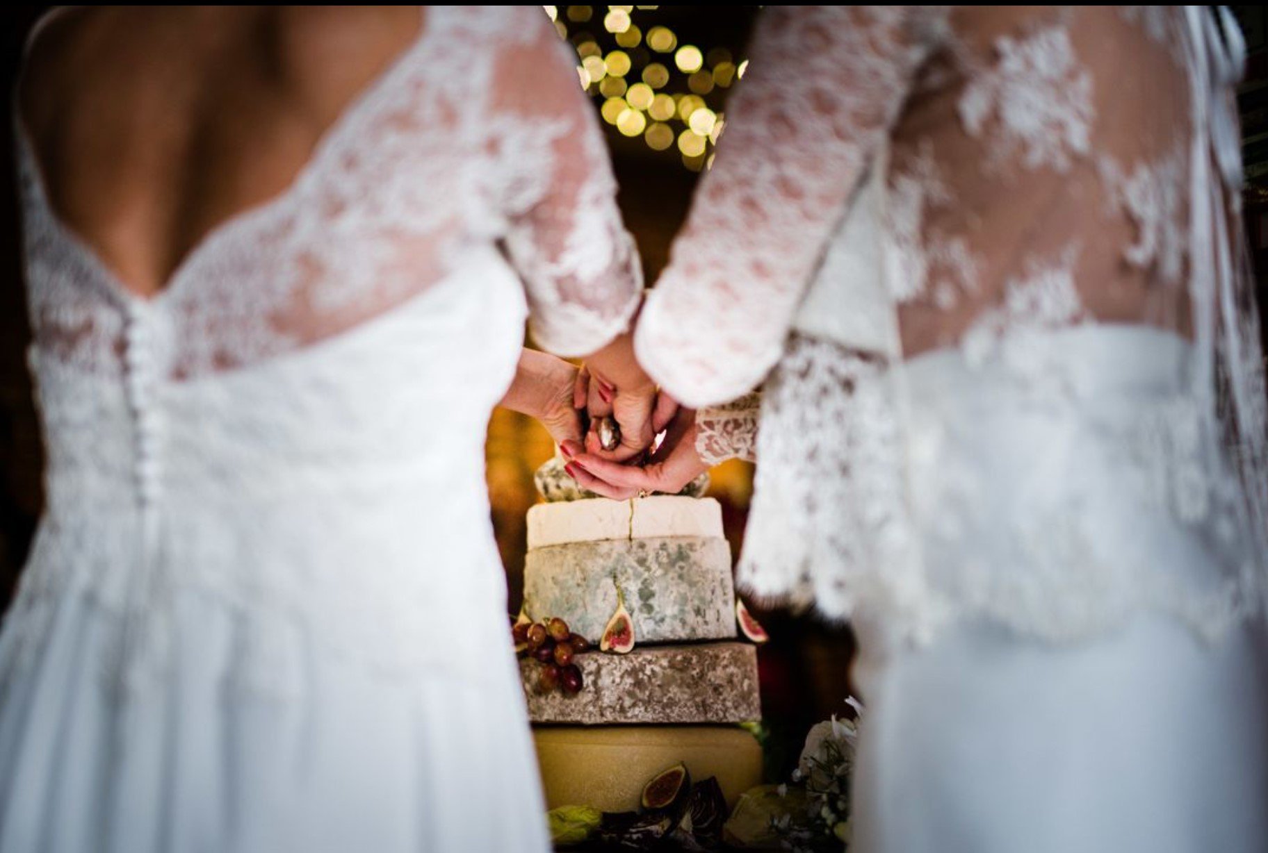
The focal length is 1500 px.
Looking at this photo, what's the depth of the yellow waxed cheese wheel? approx. 1.59 m
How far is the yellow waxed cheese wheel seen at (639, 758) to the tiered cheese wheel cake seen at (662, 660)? approx. 0.11 m
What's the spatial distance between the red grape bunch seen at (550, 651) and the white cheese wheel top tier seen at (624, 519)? approx. 0.16 m
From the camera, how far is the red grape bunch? approx. 1.57 m
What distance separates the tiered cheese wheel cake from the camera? approx. 1.56 m
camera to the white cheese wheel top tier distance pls approx. 1.62 m
